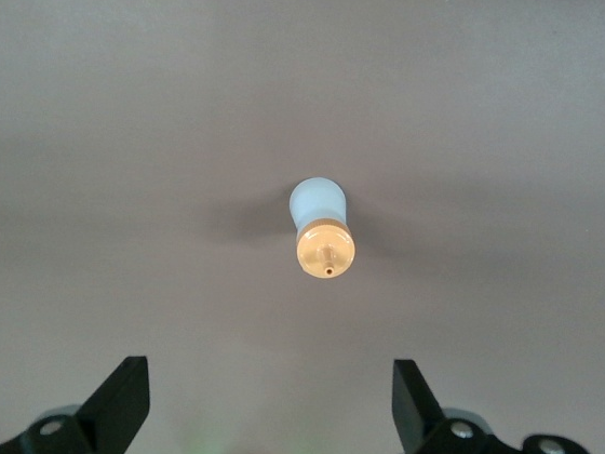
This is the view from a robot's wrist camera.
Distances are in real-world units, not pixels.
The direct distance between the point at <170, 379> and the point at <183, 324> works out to 9.6 cm.
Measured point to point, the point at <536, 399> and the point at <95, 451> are 68.9 cm apart.
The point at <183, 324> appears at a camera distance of 58.2 cm.
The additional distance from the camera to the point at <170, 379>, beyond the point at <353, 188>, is 9.0 cm.
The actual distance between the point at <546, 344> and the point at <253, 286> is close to 42.8 cm.
